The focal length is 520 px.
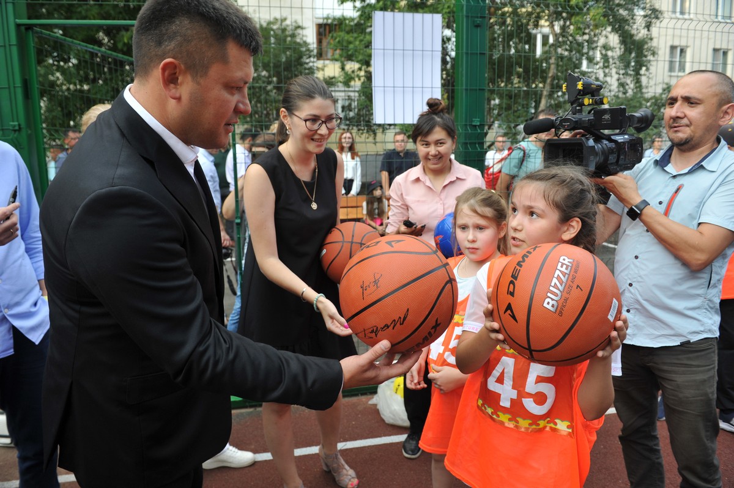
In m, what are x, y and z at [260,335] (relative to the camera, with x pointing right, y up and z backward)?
(-0.63, -0.54, -3.08)

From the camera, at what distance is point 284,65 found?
4.41 meters

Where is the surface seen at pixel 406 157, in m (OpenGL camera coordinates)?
(0.36, 0.78, -4.70)

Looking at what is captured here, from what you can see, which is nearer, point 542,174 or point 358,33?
point 542,174

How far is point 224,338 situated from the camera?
1662mm

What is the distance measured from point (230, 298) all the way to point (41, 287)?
17.1 ft

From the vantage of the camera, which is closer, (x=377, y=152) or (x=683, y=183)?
(x=683, y=183)

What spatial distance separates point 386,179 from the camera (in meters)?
4.73

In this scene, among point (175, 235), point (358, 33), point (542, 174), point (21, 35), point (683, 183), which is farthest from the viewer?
point (358, 33)

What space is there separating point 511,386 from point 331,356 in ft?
4.17

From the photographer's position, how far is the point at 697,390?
2.68 metres

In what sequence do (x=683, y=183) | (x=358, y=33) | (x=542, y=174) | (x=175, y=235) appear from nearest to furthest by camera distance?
(x=175, y=235), (x=542, y=174), (x=683, y=183), (x=358, y=33)

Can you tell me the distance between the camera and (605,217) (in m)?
3.10

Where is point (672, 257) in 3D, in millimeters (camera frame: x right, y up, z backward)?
(1601, -69, -2734)

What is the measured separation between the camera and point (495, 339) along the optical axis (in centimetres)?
199

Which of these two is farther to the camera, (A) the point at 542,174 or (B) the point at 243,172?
(B) the point at 243,172

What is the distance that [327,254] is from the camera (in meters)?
3.07

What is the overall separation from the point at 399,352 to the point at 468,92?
9.69 ft

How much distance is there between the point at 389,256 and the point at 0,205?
1998 millimetres

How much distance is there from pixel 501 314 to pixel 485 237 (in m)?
0.89

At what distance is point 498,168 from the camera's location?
468 centimetres

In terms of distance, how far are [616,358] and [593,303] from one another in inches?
26.5

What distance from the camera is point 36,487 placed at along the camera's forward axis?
268cm
